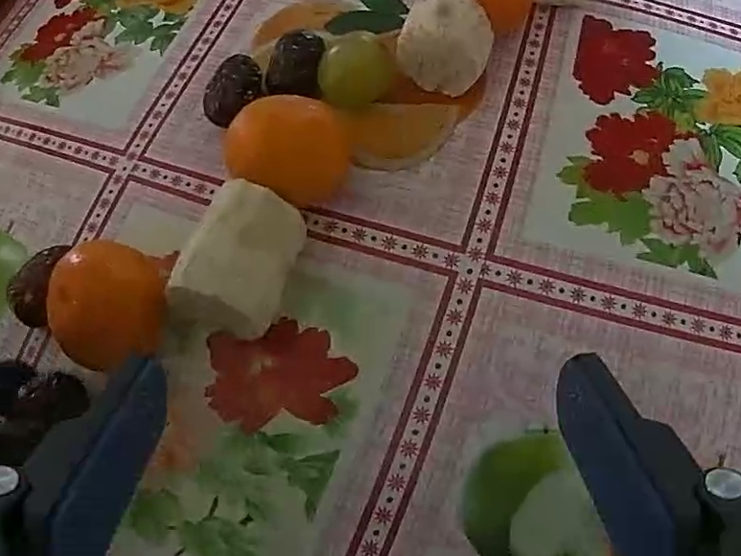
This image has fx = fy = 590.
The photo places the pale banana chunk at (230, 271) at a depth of 14.7cm.
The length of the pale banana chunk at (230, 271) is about 3.9cm.
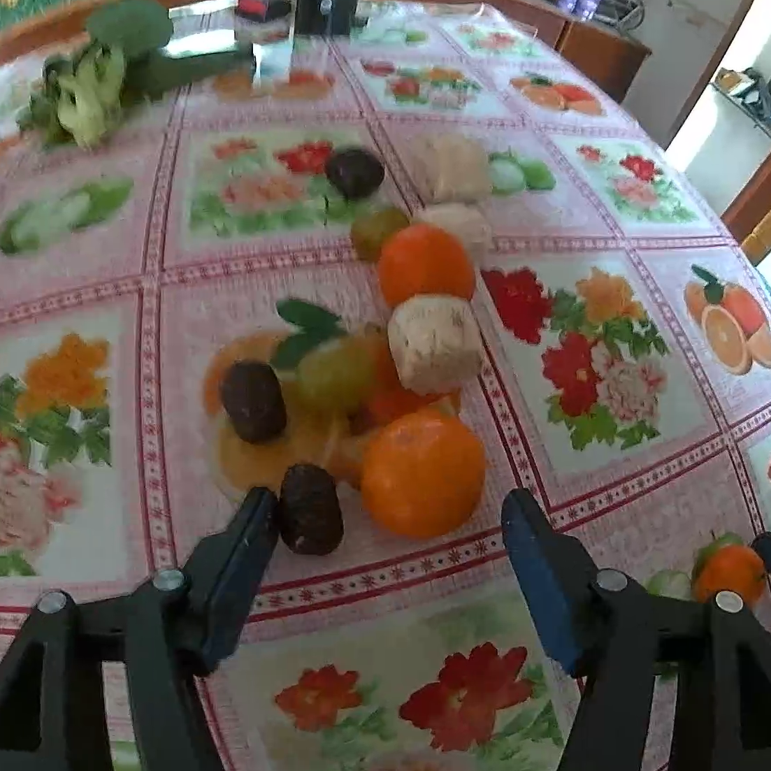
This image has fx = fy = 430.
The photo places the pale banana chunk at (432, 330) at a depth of 12.8cm.
